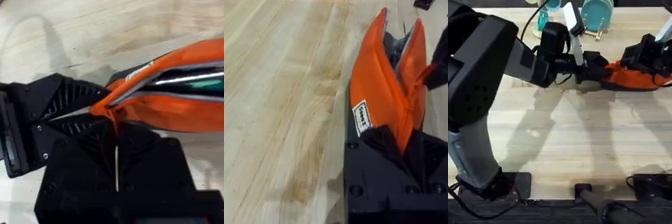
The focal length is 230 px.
Is the camera more than 9.6 cm away from the bag at (387, 93)?
yes
the depth at the table at (266, 93) (centimeters)?
about 30.4 cm
I'd like the distance from the camera to the surface at (394, 166). Measure in centimeters.
about 14.2 cm
